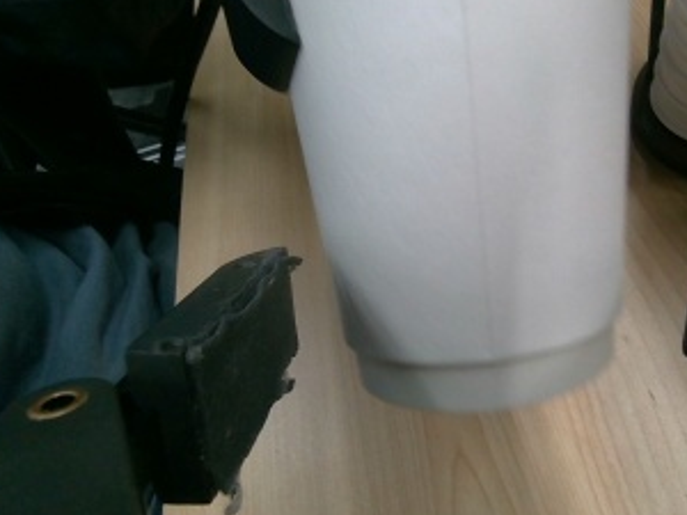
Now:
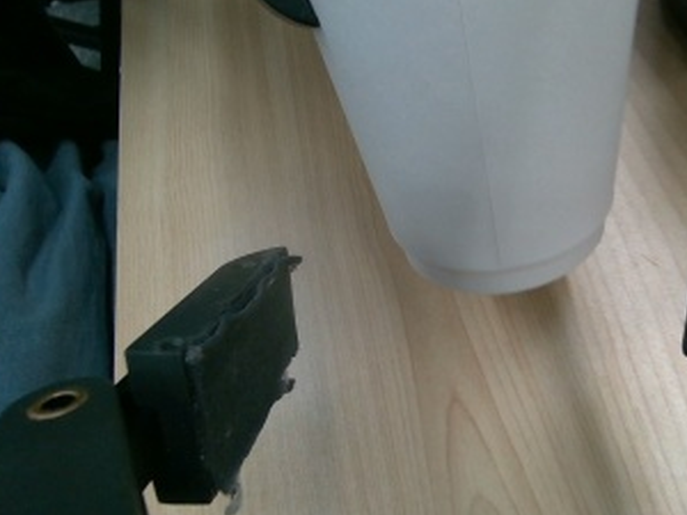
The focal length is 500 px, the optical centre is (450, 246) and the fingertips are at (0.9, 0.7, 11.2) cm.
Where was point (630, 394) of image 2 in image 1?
[606, 451]
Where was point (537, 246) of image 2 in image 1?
[538, 327]
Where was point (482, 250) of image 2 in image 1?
[474, 331]
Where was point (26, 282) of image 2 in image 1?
[102, 346]
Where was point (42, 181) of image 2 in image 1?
[112, 259]
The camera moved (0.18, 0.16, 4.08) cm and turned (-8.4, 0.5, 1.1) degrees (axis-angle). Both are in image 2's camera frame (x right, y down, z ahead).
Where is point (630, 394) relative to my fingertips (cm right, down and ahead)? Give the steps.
In image 1: (606, 451)
Lens distortion: small
Without the rotation = (606, 451) rotated by (8.4, -0.5, -1.1) degrees = (597, 366)
Parallax in x = 597 - 630 = -33 px
Pixels from centre = 597 - 450 = 147 px
Depth = (focal length * move right - pixels from centre * move ahead) / parallax = (500 * 0.18 - 147 * 4.08) / (-33) = (90 - 599.76) / (-33) = -509.76 / (-33) = 15.4 cm
Right of the camera = (x - centre x) * depth / focal length = (630 - 450) * 15.4 / 500 = 5.5 cm
Down from the camera = (y - centre y) * depth / focal length = (394 - 246) * 15.4 / 500 = 4.6 cm
From the fingertips = (right, down, depth) - fingertips = (5.5, 4.6, 15.4) - (0.9, 0.7, 11.2) = (4.6, 3.9, 4.2) cm
Would the fingertips close on that exact spot? no
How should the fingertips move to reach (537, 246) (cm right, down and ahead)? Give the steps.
In image 1: (538, 327)
Lens distortion: small, but the parallax is too slight for a reliable depth
Depth by eye: about 12.2 cm
Right of the camera = (x - centre x) * depth / focal length = (537 - 450) * 12.2 / 500 = 2.1 cm
Down from the camera = (y - centre y) * depth / focal length = (246 - 246) * 12.2 / 500 = 0.0 cm
From the fingertips = (right, down, depth) - fingertips = (2.1, 0.0, 12.2) - (0.9, 0.7, 11.2) = (1.2, -0.7, 1.0) cm
Would the fingertips close on that exact spot? maybe
